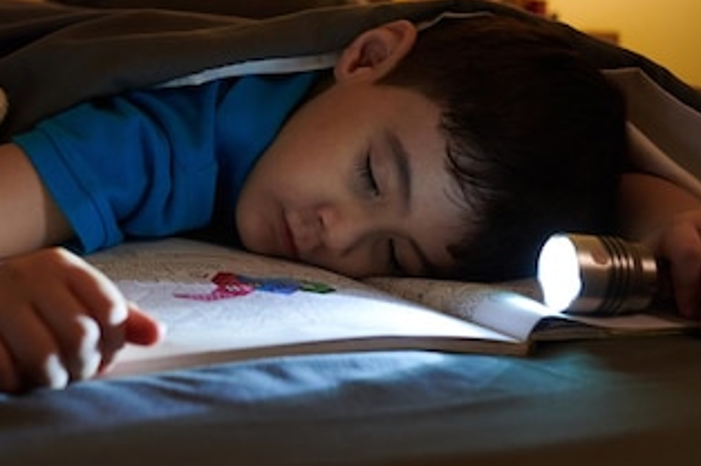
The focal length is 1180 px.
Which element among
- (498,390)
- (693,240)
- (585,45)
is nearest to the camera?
(498,390)

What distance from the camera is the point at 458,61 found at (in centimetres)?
91

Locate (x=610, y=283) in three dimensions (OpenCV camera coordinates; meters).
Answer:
(0.16, 0.03, 0.73)

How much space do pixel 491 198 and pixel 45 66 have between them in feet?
1.29

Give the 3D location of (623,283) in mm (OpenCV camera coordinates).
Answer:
(170, 31, 740)

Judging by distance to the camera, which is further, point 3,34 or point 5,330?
point 3,34

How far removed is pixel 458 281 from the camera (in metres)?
0.90

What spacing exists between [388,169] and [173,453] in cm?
43

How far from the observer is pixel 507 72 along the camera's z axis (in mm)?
891

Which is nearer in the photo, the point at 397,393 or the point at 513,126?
the point at 397,393

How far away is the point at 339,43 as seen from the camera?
0.99 meters

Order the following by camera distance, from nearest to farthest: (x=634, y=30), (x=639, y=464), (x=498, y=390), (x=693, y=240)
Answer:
(x=639, y=464)
(x=498, y=390)
(x=693, y=240)
(x=634, y=30)

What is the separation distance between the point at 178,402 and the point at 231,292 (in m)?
0.22

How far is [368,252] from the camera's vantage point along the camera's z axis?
2.95ft

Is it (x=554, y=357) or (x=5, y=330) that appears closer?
(x=5, y=330)

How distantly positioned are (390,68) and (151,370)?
0.43m

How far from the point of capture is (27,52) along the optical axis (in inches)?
39.4

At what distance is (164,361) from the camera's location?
1.92 ft

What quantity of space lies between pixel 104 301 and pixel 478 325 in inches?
11.6

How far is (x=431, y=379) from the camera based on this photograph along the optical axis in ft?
1.97

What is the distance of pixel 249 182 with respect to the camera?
0.94 metres

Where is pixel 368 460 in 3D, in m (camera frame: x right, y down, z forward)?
(0.01, 0.09, 0.48)

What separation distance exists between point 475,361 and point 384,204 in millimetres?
249
